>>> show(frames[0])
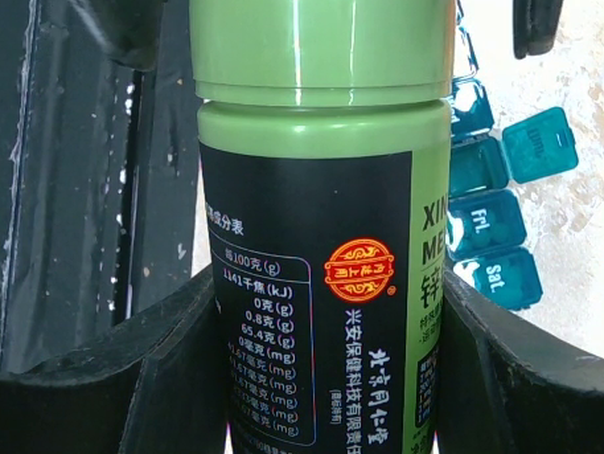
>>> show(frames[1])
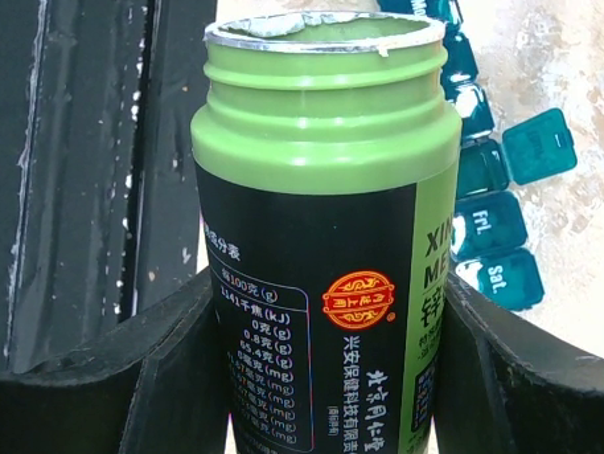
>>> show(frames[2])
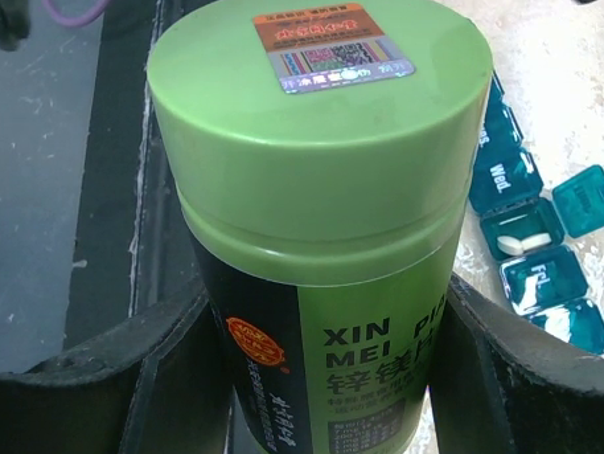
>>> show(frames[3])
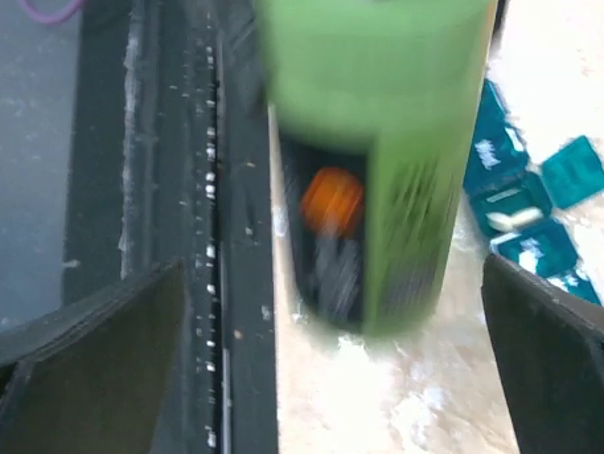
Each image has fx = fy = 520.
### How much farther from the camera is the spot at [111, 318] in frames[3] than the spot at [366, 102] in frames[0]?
1.0 inches.

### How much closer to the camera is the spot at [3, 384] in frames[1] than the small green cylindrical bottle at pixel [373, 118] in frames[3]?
2.4 inches.

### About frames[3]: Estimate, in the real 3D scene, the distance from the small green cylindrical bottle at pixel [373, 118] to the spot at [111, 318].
2.6 inches.

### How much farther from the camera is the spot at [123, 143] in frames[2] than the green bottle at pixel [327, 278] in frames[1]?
11.4 inches.

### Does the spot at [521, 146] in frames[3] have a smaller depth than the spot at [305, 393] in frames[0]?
No.

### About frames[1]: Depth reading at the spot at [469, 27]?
11.0 inches.

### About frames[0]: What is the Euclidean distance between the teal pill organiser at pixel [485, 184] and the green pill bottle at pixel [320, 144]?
7.9 inches.

